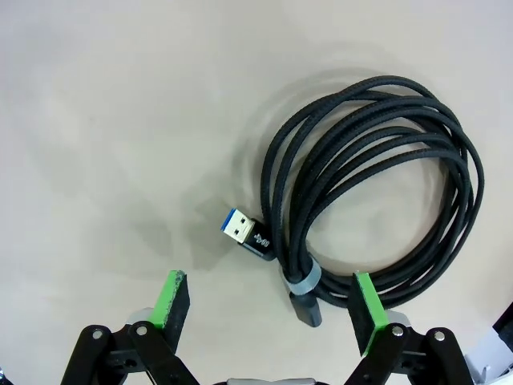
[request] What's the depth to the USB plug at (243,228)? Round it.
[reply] 14 centimetres.
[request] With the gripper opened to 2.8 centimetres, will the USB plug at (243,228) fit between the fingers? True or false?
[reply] True.
